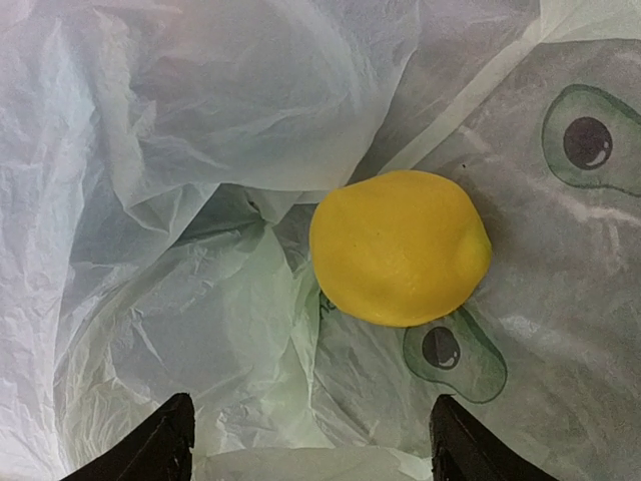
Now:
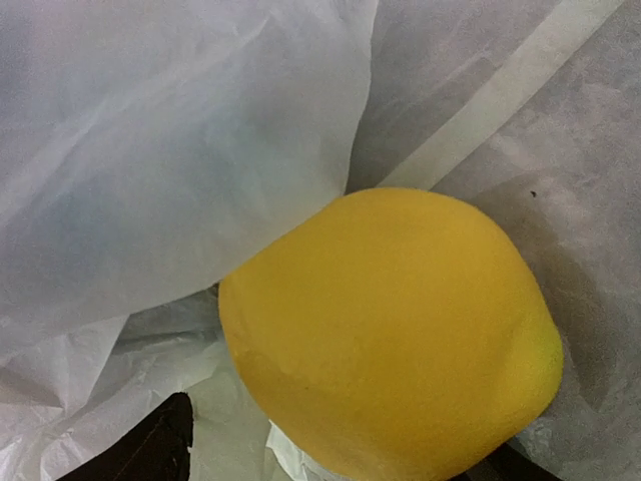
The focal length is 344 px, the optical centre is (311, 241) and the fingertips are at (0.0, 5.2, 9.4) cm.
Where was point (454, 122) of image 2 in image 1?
[425, 133]
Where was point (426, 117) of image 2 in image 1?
[410, 130]
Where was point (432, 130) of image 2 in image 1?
[413, 137]
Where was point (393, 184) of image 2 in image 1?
[390, 168]
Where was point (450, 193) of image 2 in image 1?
[422, 169]
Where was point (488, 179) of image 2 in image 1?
[442, 160]
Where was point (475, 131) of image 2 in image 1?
[435, 137]
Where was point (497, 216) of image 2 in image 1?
[449, 178]
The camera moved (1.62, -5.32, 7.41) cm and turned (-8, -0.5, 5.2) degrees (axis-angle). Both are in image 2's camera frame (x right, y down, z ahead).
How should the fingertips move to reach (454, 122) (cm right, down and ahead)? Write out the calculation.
In image 1: (425, 133)
Lens distortion: too large to triangulate
Depth by eye ≈ 8.5 cm
Right of the camera ≈ 3.9 cm
Down from the camera ≈ -3.3 cm
Offset = (right, down, depth) - fingertips = (3.9, -3.3, 8.5) - (0.0, 5.2, 9.4) = (3.9, -8.5, -0.9) cm
Between the fingers? no
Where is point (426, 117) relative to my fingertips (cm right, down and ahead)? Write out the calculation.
In image 1: (410, 130)
Lens distortion: too large to triangulate
Depth by eye ≈ 9.1 cm
Right of the camera ≈ 3.3 cm
Down from the camera ≈ -3.6 cm
Offset = (right, down, depth) - fingertips = (3.3, -3.6, 9.1) - (0.0, 5.2, 9.4) = (3.3, -8.8, -0.3) cm
Between the fingers? no
